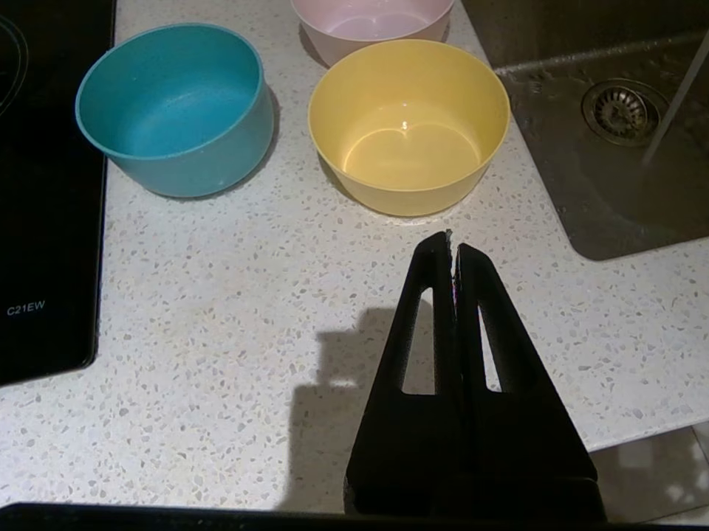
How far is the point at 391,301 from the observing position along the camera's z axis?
0.270 m

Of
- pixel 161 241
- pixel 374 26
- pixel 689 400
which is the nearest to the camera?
pixel 689 400

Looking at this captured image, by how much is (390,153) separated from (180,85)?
15.4cm

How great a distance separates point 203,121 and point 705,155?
57.3cm

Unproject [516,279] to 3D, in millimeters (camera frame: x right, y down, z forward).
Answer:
(92, 8, 265)

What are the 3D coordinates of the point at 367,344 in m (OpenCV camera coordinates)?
(0.007, 0.043, 0.261)

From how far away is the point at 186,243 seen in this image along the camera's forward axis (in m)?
0.301

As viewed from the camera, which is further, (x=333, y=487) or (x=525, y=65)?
(x=525, y=65)

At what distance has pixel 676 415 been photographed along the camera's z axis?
226mm

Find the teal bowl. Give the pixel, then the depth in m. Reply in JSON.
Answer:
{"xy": [174, 106], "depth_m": 0.344}

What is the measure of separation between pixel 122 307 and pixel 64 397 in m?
0.054

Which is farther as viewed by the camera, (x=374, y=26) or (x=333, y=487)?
(x=374, y=26)

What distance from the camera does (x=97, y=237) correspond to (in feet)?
1.000

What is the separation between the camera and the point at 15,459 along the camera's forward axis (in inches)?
9.91

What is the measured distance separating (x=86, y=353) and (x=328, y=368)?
0.429 feet

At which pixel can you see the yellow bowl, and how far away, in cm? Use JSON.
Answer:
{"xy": [407, 125], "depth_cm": 32.3}

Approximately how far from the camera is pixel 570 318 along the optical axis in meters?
0.251

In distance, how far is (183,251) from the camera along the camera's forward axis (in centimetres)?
29.8

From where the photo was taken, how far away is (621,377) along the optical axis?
0.771ft
